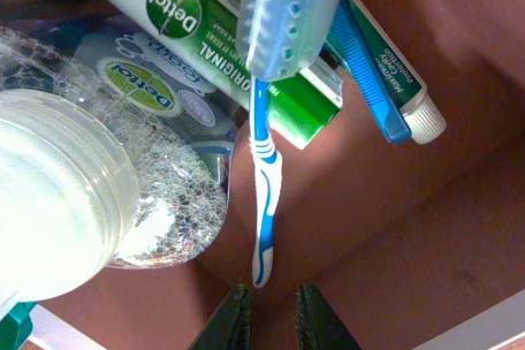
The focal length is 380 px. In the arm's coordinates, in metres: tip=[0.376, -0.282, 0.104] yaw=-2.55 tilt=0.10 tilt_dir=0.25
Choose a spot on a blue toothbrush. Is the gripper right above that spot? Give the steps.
Blue toothbrush: at (267, 183)
Going straight down, the gripper lands at: (295, 150)
Gap right in the image ≈ -0.009 m
Gap up in the image ≈ 0.004 m
Image right, in the arm's axes = (cos(yaw), sin(yaw)) = (cos(-2.55), sin(-2.55)) = (-0.830, -0.558)
Image up, in the arm's axes = (-sin(yaw), cos(yaw)) = (0.558, -0.830)
Move = gap right · image right + gap up · image up = -0.009 · (-0.830, -0.558) + 0.004 · (0.558, -0.830) = (0.010, 0.002) m
New position = tip + move = (0.376, -0.282) + (0.010, 0.002) = (0.386, -0.280) m
Distance to move = √(0.010² + 0.002²) = 0.010 m
Lined up (within 0.02 m)? 0.010 < 0.02, so yes
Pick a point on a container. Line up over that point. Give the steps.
Container: at (449, 183)
Going straight down, the gripper lands at: (295, 150)
Gap right in the image ≈ 0.081 m
Gap up in the image ≈ -0.014 m
Image right, in the arm's axes = (cos(yaw), sin(yaw)) = (cos(-2.55), sin(-2.55)) = (-0.830, -0.558)
Image up, in the arm's axes = (-sin(yaw), cos(yaw)) = (0.558, -0.830)
Move = gap right · image right + gap up · image up = 0.081 · (-0.830, -0.558) + (-0.014) · (0.558, -0.830) = (-0.075, -0.034) m
New position = tip + move = (0.376, -0.282) + (-0.075, -0.034) = (0.301, -0.316) m
Distance to move = √((-0.075)² + (-0.034)²) = 0.082 m
Lined up before the move (within 0.02 m)? 0.082 ≥ 0.02, so no
